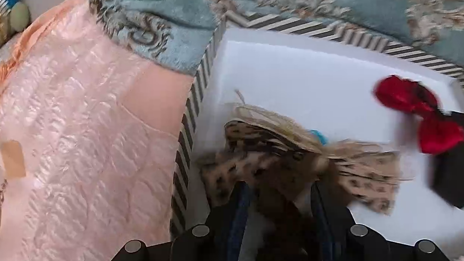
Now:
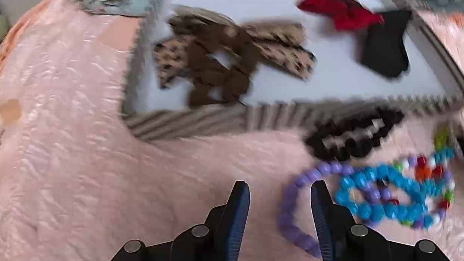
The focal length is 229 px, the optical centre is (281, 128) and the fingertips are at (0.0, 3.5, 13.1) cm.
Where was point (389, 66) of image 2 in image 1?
[458, 197]
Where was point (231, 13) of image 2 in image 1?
[299, 103]
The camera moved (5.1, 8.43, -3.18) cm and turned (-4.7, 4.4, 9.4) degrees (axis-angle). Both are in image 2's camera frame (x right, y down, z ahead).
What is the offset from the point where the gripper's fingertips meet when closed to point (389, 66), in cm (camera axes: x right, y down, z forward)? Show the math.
Same point in image 1: (458, 197)
Lens distortion: too large to triangulate
Estimated depth ~ 20.3 cm
Right of the camera ~ 10.7 cm
Down from the camera ~ -6.2 cm
From the fingertips = (right, down, depth) - fingertips = (10.7, -6.2, 20.3) - (0.0, 3.5, 13.1) = (10.7, -9.7, 7.2) cm
Between the fingers? no
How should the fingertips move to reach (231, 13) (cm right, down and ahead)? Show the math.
Same point in image 1: (299, 103)
Lens distortion: too large to triangulate
Estimated depth ~ 22.8 cm
Right of the camera ~ -5.6 cm
Down from the camera ~ -12.9 cm
From the fingertips = (right, down, depth) - fingertips = (-5.6, -12.9, 22.8) - (0.0, 3.5, 13.1) = (-5.6, -16.4, 9.7) cm
Between the fingers? no
